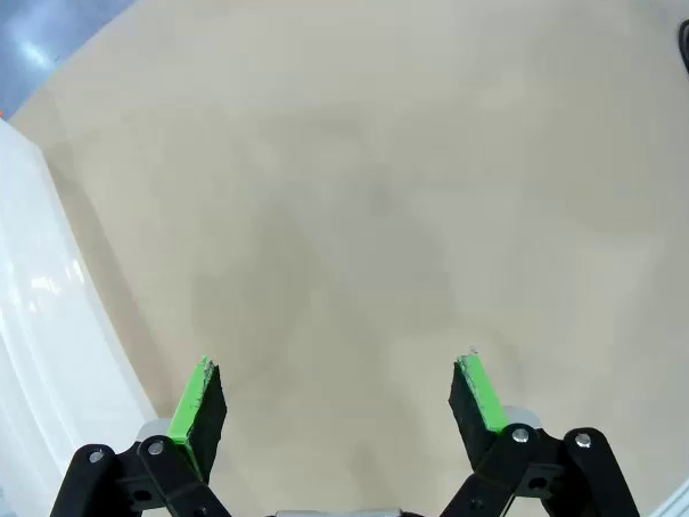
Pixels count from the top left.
Q: the depth at the surface at (400, 226) (cm)? Answer in a sentence.
A: From where the picture was taken, the surface at (400, 226) is about 24.6 centimetres away.
Q: How far is the surface at (449, 462) from the bin at (27, 323) (cm)? Answer in a sentence.
A: Going straight from the surface at (449, 462) to the bin at (27, 323) covers 24.7 centimetres.
Q: From the surface at (154, 146), how far is the surface at (441, 458) (cm)? Answer in a sentence.
A: The segment joining the surface at (154, 146) and the surface at (441, 458) has a length of 28.5 centimetres.
Q: Which of these is closer to the viewer: the bin at (27, 323) or the surface at (441, 458)? Answer in a sentence.
A: Comparing the bin at (27, 323) and the surface at (441, 458), the smaller distance from the camera belongs to the bin at (27, 323).
Q: Could you tell me how far apart the surface at (604, 231) and the surface at (604, 460) really are (cm)? Answer in a sentence.
A: The straight-line distance between the surface at (604, 231) and the surface at (604, 460) is 19.5 centimetres.
Q: What's the as-the-crow-flies distance from the surface at (621, 264) to the surface at (400, 226) (cm)? Answer in a sentence.
A: The segment joining the surface at (621, 264) and the surface at (400, 226) has a length of 15.1 centimetres.
